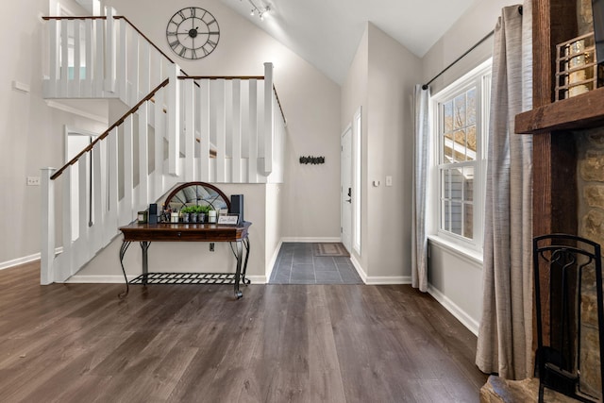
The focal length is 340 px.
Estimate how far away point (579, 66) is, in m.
1.432
